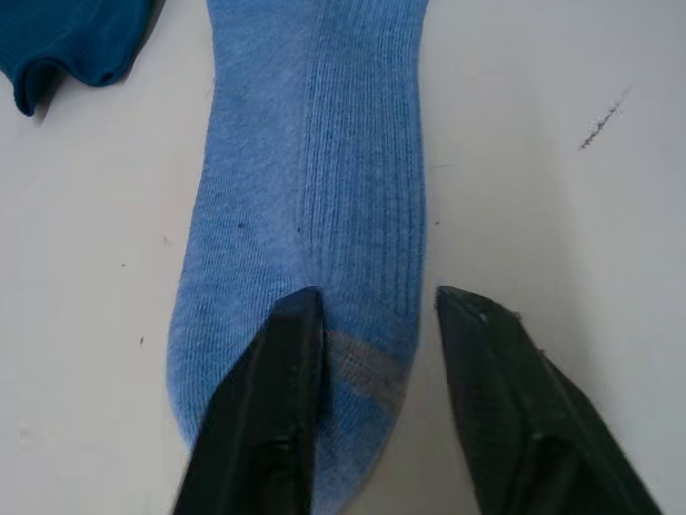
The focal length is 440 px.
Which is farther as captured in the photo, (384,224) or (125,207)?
(125,207)

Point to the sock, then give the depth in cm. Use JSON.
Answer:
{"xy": [307, 194], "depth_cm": 10.7}

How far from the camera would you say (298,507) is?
0.201ft

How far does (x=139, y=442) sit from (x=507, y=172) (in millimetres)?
114

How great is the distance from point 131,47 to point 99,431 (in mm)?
160

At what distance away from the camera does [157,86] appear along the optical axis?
0.172 meters

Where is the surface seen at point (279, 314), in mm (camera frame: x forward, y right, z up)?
(84, -12, -11)

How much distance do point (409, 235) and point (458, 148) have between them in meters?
0.030

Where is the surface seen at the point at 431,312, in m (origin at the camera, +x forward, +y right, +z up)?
(0.099, 0.020, -0.012)

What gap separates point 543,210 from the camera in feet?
0.340

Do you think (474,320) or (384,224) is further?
(384,224)

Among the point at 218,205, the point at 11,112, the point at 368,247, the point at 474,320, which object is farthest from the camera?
the point at 11,112

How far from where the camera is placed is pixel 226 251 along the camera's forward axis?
0.117 metres

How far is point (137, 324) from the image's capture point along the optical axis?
12.4 centimetres

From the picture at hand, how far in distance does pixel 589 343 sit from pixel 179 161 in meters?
0.131

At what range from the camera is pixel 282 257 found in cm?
10.6

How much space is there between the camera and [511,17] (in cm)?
12.8

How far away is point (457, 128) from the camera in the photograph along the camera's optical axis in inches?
4.67
